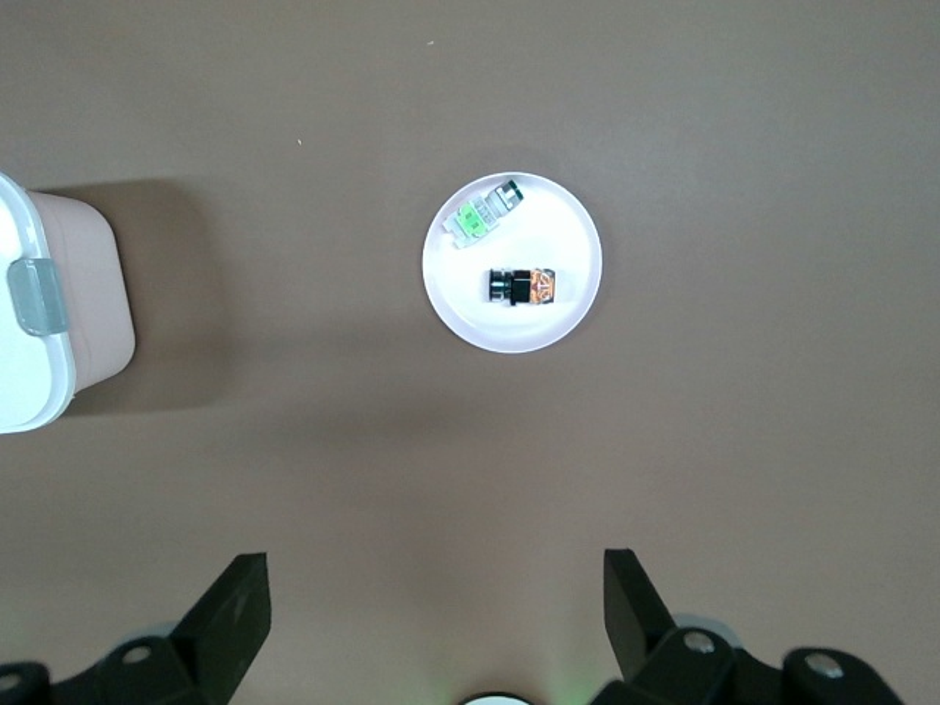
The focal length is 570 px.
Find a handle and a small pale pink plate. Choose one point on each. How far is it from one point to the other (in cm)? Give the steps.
Handle: pixel (38, 297), depth ≈ 47.9 cm
Small pale pink plate: pixel (456, 300), depth ≈ 61.2 cm
Gap across the image ≈ 35.2 cm
Depth gap = 61.2 − 47.9 = 13.3 cm
Total distance = √(gap across the image² + depth gap²) = √(35.2² + 13.3²) = 37.6 cm
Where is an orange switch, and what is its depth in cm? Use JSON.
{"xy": [525, 284], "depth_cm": 58.5}
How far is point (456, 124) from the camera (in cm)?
57.9
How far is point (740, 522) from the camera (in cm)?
64.1
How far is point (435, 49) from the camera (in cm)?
56.6
